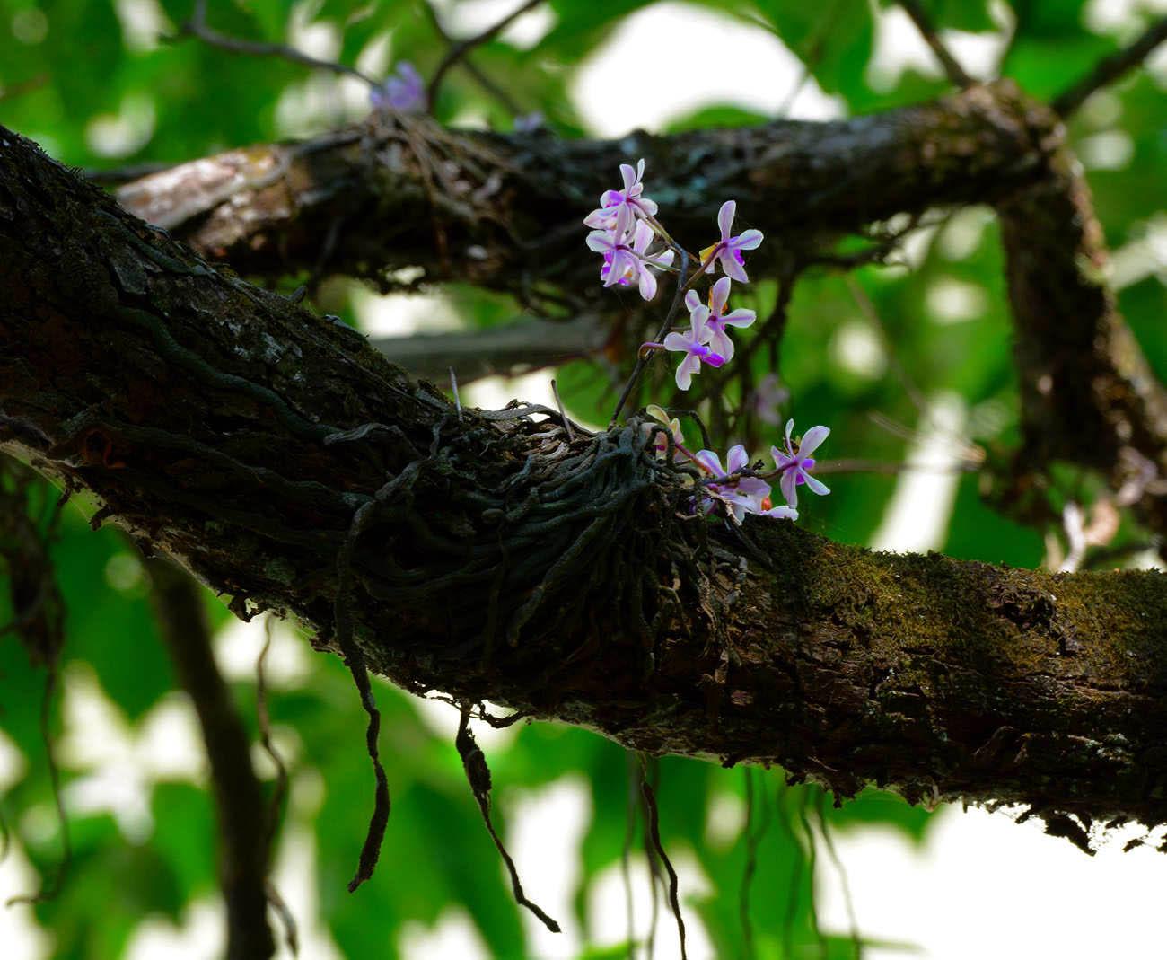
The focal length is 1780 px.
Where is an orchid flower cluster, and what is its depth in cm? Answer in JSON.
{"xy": [703, 346], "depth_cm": 68.6}
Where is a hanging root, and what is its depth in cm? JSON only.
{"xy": [368, 698], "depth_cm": 63.3}
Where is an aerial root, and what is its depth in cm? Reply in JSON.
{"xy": [482, 797], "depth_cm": 68.0}
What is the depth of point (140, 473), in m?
0.635
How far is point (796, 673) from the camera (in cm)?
70.1
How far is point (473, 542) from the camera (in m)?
0.651
